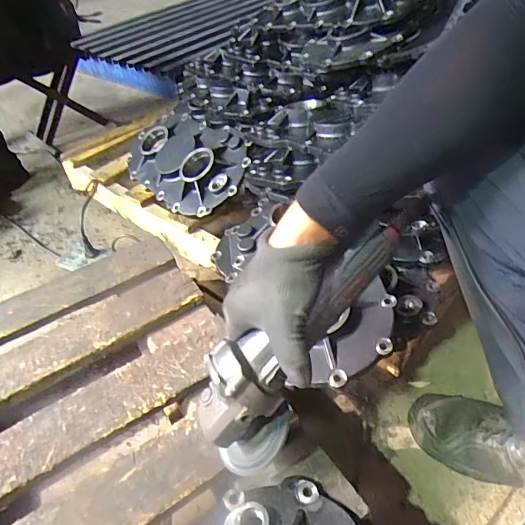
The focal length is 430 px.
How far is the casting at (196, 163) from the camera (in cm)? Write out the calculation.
Edges: (134, 144), (238, 190)
Actual span ≈ 26.3 cm
Span in the image = √((238 − 134)² + (190 − 144)²) = 114 px
Depth = focal length × actual span / span in the image = 430 × 26.3 / 114 = 99.2 cm
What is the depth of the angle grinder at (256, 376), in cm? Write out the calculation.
Edges: (377, 223), (232, 473)
Actual span ≈ 27.6 cm
Span in the image = √((377 − 232)² + (473 − 223)²) = 289 px
Depth = focal length × actual span / span in the image = 430 × 27.6 / 289 = 41.1 cm
